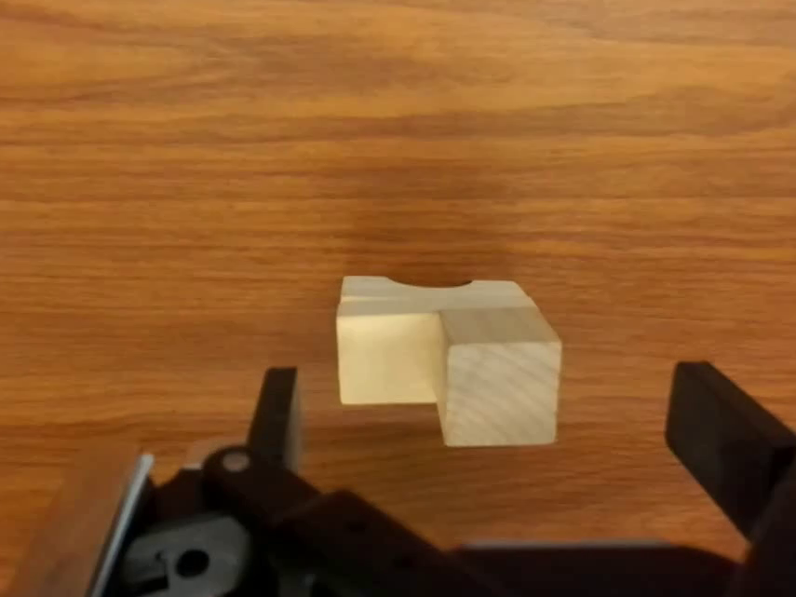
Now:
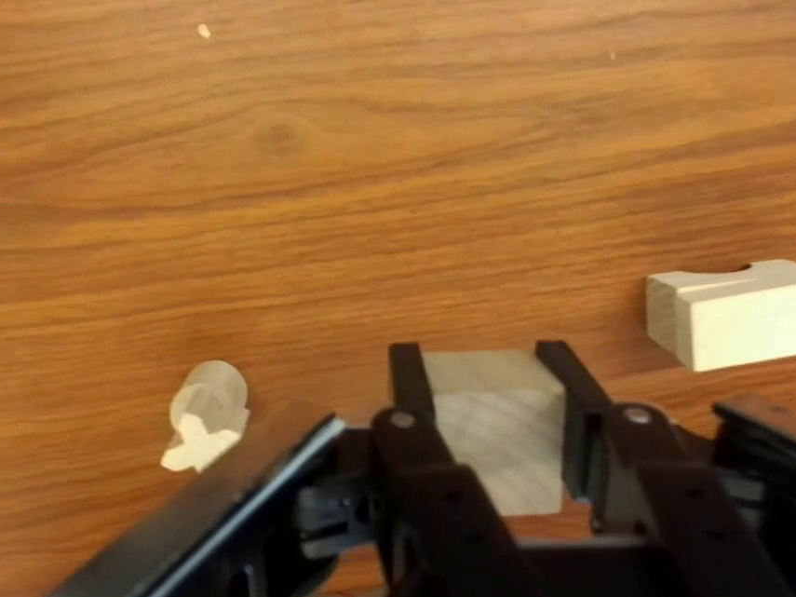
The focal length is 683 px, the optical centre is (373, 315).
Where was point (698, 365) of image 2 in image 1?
[344, 396]
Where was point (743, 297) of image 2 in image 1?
[408, 319]
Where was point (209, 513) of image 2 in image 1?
on the gripper
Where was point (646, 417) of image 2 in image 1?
on the gripper
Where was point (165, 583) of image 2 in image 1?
on the gripper
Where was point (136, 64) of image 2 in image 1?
out of view
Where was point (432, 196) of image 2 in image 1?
[73, 135]
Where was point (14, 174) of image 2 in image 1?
out of view
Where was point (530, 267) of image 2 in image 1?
[196, 244]
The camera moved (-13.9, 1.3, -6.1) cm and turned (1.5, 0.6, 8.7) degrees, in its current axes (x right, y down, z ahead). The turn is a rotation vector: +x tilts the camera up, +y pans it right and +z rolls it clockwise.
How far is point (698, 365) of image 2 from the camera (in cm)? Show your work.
Match in image 1: (344, 396)
Lens distortion: small
Without the rotation = (344, 396) rotated by (-1.5, -0.6, -8.7) degrees = (351, 418)
Disparity in x = 351 - 698 = -347 px
Pixels from centre = 351 - 373 = -22 px
Depth = (focal length * move right - pixels from centre * move ahead) / disparity = (683 * (-13.9) - (-22) * (-6.1)) / (-347) = (-9493.7 - 134.2) / (-347) = -9627.9 / (-347) = 27.7 cm
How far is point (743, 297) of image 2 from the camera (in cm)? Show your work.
Match in image 1: (408, 319)
Lens distortion: small
Without the rotation = (408, 319) rotated by (-1.5, -0.6, -8.7) degrees = (402, 332)
Disparity in x = 402 - 743 = -341 px
Pixels from centre = 402 - 373 = 29 px
Depth = (focal length * move right - pixels from centre * move ahead) / disparity = (683 * (-13.9) - 29 * (-6.1)) / (-341) = (-9493.7 - (-176.9)) / (-341) = -9316.8 / (-341) = 27.3 cm
